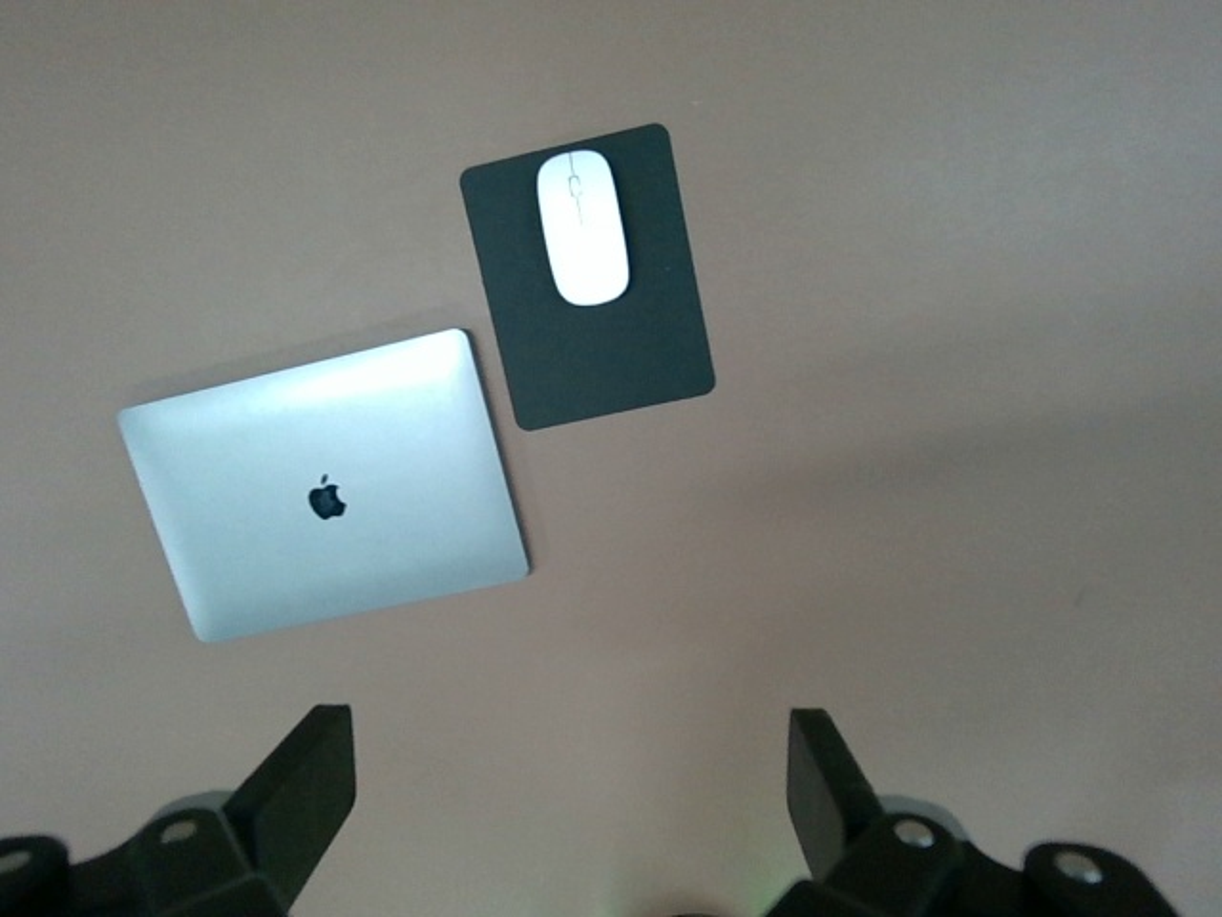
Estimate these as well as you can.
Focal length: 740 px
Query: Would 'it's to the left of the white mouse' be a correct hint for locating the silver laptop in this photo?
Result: yes
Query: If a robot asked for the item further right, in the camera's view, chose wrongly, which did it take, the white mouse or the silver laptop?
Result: the silver laptop
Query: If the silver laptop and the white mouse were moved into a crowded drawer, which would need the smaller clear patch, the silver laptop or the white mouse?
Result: the white mouse
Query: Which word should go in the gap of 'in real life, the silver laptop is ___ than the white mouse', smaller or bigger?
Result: bigger
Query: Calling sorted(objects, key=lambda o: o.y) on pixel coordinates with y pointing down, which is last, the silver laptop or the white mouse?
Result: the silver laptop
